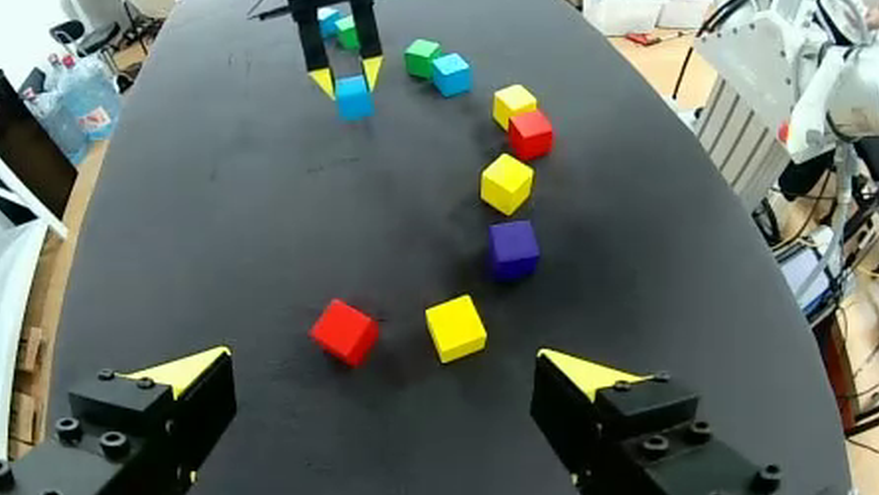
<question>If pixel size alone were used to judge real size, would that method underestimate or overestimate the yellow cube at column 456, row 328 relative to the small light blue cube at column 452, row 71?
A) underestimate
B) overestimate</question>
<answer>B) overestimate</answer>
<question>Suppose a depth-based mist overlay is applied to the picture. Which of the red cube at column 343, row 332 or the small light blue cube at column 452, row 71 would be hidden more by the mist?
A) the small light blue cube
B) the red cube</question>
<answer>A) the small light blue cube</answer>
